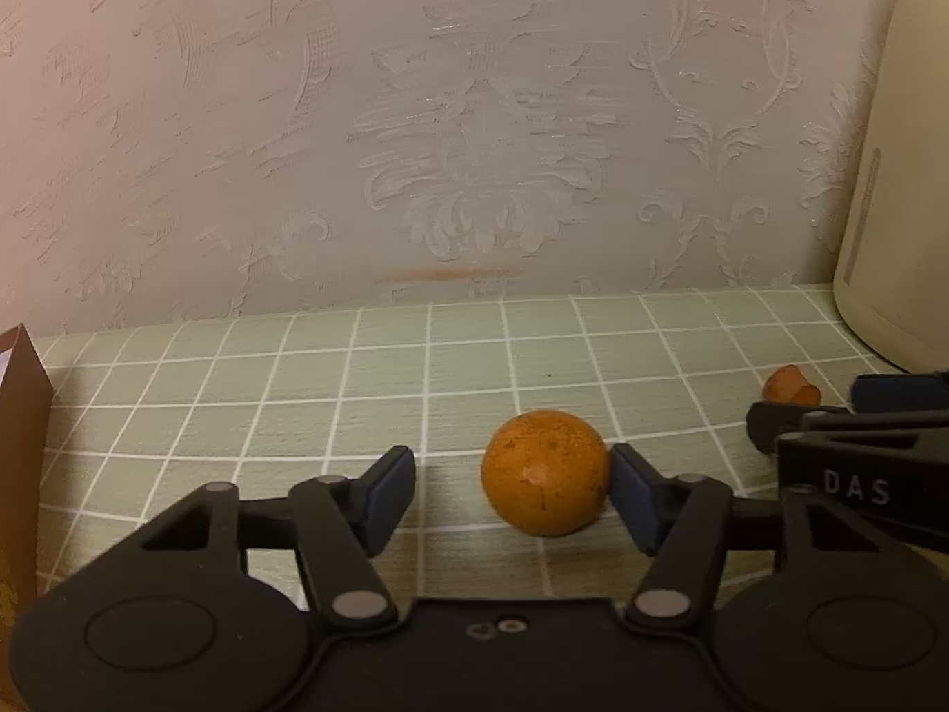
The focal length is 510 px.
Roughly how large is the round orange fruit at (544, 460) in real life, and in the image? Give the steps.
True size ≈ 3.7 cm
Edges: (544, 410), (544, 536)
Apparent size = 536 − 410 = 126 px
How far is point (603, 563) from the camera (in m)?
0.143
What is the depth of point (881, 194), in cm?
21.2
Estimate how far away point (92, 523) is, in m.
0.142
